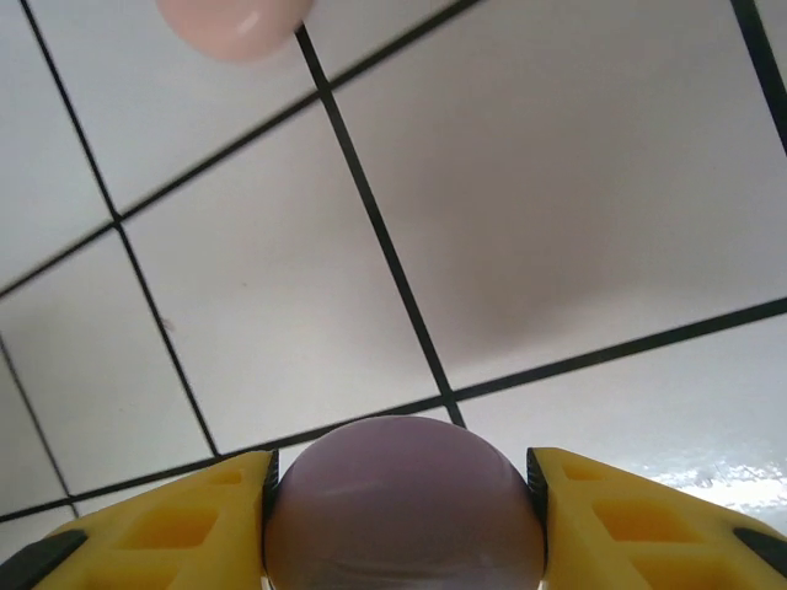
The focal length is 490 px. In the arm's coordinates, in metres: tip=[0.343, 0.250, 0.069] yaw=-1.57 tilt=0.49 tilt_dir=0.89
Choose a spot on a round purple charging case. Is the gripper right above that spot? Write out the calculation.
Round purple charging case: at (403, 510)
Going straight down, the gripper lands at: (403, 479)
Error right in the picture ≈ 0.005 m
Error up in the picture ≈ 0.002 m
Picture right, in the arm's axes = (cos(yaw), sin(yaw)) = (cos(-1.57), sin(-1.57)) = (0.001, -1.000)
Picture up, in the arm's axes = (-sin(yaw), cos(yaw)) = (1.000, 0.001)
Move = error right × picture right + error up × picture up = 0.005 × (0.001, -1.000) + 0.002 × (1.000, 0.001) = (0.002, -0.005) m
Target = tip + move = (0.343, 0.250) + (0.002, -0.005) = (0.345, 0.245) m
Length of the move = √(0.002² + (-0.005)²) = 0.005 m
Lined up (within 0.02 m)? 0.005 < 0.02, so yes
